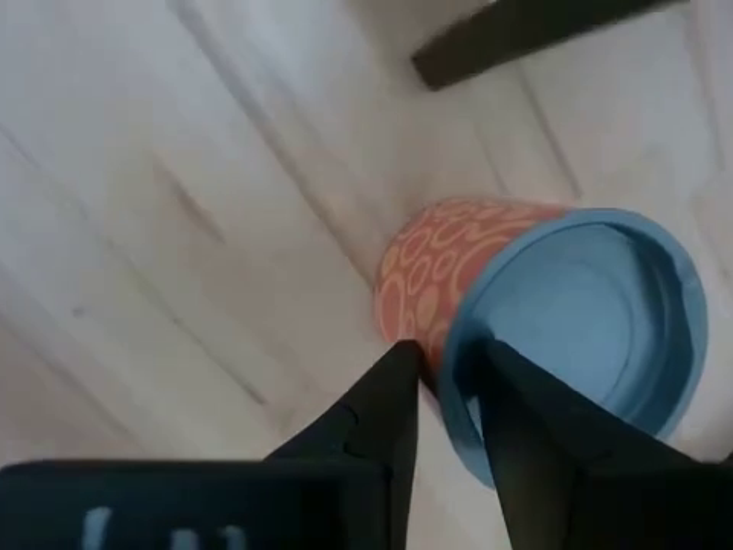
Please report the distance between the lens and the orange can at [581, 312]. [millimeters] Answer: 108 mm
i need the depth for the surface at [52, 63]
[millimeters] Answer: 107 mm
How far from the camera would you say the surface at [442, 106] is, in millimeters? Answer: 125 mm
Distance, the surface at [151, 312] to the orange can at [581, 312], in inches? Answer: 4.0 in
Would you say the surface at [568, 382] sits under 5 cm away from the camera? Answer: no
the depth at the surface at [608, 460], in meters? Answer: 0.056 m
